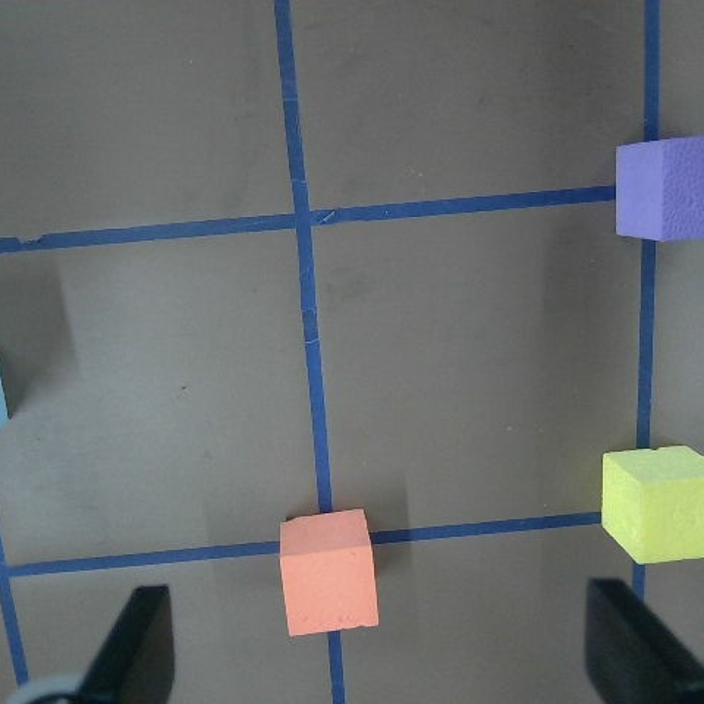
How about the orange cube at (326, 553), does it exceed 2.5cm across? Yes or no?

yes

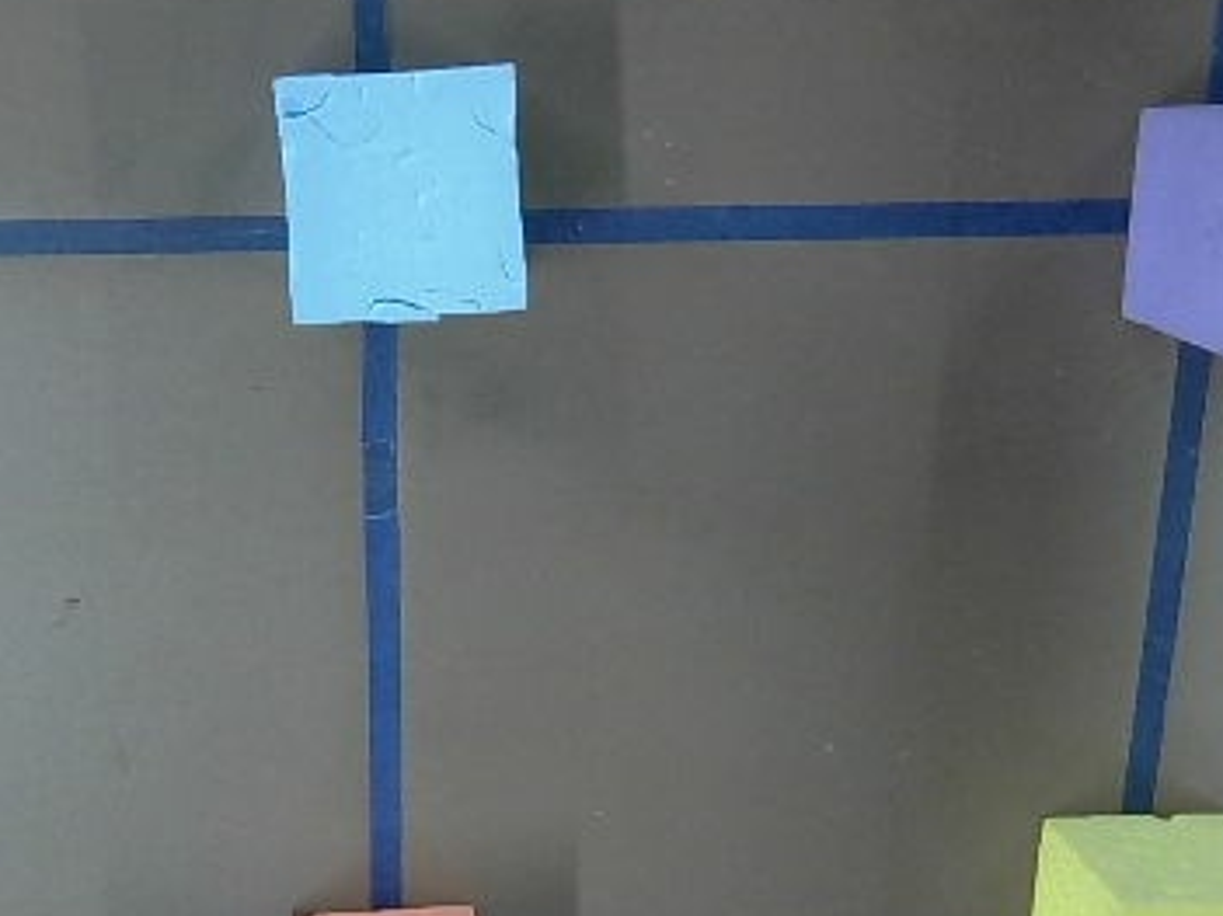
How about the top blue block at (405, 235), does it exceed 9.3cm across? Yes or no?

no

